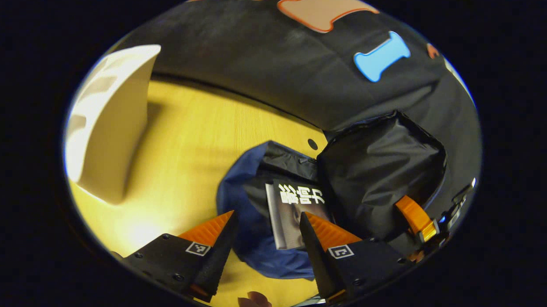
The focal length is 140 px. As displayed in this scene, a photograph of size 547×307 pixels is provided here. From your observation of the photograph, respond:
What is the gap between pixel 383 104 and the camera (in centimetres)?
42.5

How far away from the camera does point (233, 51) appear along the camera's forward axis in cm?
22.5

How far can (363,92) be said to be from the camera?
14.95 inches

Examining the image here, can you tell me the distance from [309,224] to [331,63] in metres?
0.41

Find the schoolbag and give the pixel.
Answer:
[255, 240]

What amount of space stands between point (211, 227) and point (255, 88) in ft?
1.25

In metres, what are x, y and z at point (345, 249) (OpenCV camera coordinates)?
(0.047, 0.071, 0.062)

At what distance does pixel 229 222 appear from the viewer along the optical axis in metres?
0.12

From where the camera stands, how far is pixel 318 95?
0.40 m

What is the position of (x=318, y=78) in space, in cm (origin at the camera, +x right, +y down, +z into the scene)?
(12.8, -24.2, 33.5)

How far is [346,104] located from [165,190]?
589 millimetres

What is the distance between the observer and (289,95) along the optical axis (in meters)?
0.40

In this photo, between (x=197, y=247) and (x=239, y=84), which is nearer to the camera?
(x=197, y=247)

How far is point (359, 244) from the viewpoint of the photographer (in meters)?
0.06

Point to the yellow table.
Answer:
(189,139)

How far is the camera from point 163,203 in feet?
0.55

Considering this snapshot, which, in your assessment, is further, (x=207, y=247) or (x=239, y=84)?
(x=239, y=84)

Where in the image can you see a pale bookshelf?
(110, 126)

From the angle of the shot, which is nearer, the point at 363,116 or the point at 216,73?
the point at 216,73

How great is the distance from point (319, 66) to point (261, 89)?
18.0 cm
